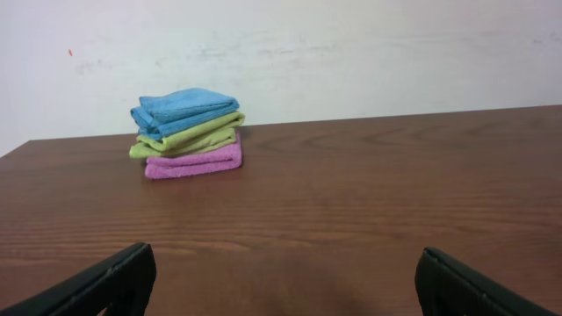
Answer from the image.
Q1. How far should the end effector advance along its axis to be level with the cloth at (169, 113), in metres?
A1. Approximately 0.344 m.

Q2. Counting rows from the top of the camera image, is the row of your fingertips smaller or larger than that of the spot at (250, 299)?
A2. The row number is smaller for the fingertips.

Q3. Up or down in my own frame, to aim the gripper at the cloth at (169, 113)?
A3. The gripper should go down.

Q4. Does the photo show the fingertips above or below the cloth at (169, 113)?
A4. In the photo, the fingertips are below the cloth at (169, 113).

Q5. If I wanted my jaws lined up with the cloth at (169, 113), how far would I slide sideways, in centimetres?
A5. Should be 17.3 cm to the left.

